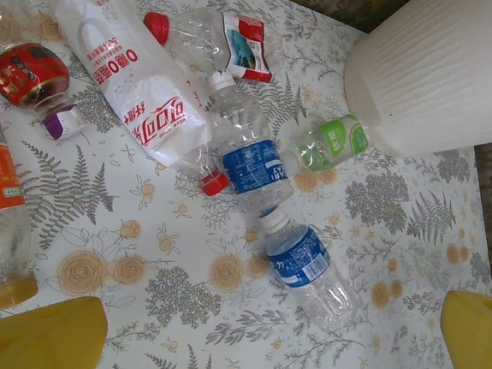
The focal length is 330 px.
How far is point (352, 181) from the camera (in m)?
0.512
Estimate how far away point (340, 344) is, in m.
0.452
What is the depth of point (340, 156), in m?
0.432
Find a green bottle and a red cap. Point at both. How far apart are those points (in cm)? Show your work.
Green bottle: pixel (339, 140), depth ~ 43.0 cm
Red cap: pixel (156, 21), depth ~ 33.9 cm
Offset in the image plane ~ 23.4 cm
Depth offset = 43.0 - 33.9 = 9.1 cm
Distance = sqrt(offset in the image plane**2 + depth offset**2) = sqrt(23.4**2 + 9.1**2) = 25.1 cm
